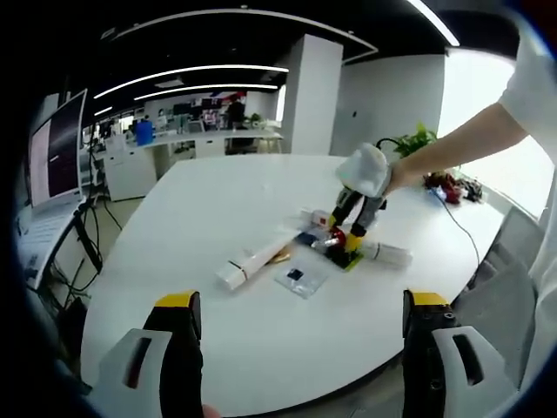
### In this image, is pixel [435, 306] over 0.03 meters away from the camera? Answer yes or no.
Yes

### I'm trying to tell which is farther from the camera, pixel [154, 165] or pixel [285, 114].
Pixel [285, 114]

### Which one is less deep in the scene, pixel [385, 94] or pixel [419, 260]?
Pixel [419, 260]

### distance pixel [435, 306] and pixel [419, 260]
0.35 meters

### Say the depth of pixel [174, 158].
3.22 meters

